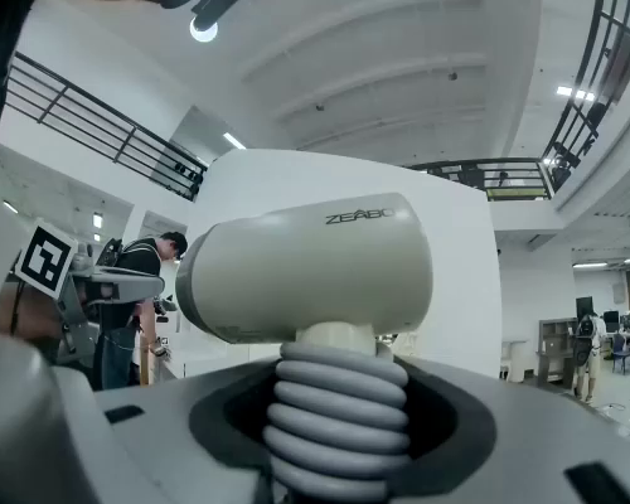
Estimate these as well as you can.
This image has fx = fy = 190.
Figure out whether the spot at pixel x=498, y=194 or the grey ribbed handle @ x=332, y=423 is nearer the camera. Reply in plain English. Closer: the grey ribbed handle @ x=332, y=423
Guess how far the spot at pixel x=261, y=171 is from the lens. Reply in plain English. Around 223.4 cm.
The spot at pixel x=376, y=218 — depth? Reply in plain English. Approximately 8.5 cm.
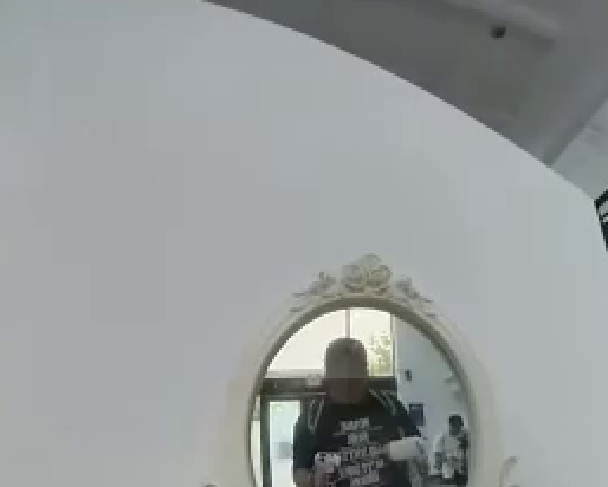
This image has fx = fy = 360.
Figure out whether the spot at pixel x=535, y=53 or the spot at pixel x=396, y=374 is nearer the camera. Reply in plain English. Closer: the spot at pixel x=396, y=374
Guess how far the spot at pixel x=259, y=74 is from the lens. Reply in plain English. Around 116.3 cm.
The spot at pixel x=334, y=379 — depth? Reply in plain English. Approximately 68.2 cm.
